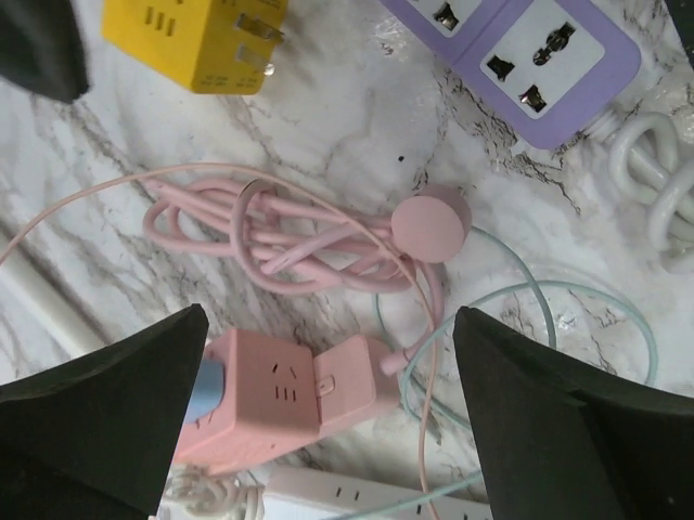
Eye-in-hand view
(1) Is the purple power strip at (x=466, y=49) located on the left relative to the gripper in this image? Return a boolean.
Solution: false
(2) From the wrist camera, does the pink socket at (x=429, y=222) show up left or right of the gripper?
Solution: right
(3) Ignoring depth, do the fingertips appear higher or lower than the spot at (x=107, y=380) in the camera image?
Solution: higher
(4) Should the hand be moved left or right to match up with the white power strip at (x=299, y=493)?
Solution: left
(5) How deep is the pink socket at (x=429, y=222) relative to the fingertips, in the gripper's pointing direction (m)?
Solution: around 0.061 meters
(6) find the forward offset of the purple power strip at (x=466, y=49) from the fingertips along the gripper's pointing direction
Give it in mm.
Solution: around 100 millimeters
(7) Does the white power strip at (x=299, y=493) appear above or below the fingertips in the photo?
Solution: below
